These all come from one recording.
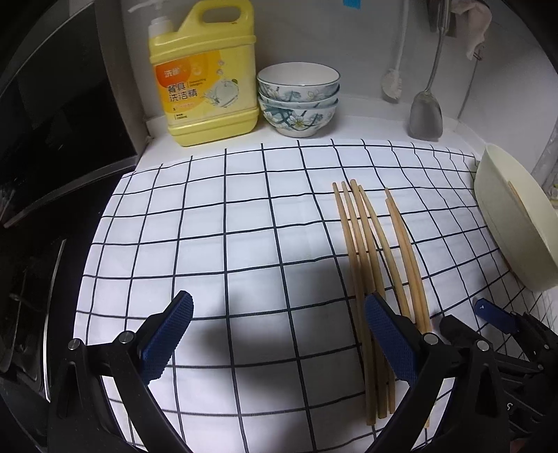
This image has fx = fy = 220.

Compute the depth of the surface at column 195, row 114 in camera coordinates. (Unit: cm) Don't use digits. twenty-four centimetres
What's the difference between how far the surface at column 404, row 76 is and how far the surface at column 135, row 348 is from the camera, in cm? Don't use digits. twenty-three centimetres
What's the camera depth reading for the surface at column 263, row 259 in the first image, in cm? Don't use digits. eighteen centimetres
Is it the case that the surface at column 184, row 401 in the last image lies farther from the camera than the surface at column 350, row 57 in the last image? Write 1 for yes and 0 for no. 0
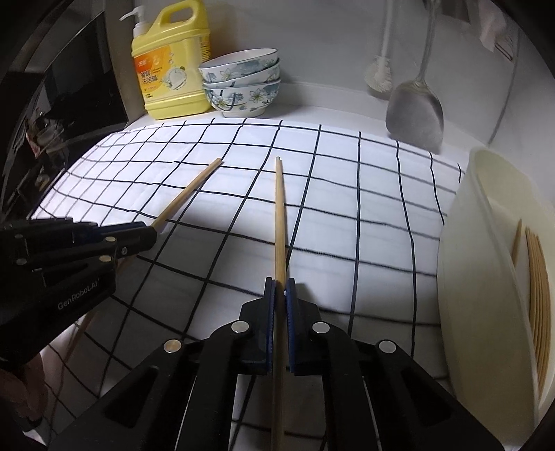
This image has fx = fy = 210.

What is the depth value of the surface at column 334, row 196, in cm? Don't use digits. eighteen centimetres
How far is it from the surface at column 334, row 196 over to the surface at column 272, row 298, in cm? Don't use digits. eleven centimetres
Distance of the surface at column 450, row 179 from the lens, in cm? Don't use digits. nineteen centimetres
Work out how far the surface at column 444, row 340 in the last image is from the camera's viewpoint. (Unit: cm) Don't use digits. nine centimetres
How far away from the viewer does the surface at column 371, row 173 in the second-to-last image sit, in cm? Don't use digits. twenty-five centimetres
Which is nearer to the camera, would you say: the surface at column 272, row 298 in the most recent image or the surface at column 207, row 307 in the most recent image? the surface at column 272, row 298 in the most recent image
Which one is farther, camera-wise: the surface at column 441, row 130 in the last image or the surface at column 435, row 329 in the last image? the surface at column 441, row 130 in the last image
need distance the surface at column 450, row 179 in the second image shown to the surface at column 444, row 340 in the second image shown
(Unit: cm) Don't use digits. nineteen centimetres
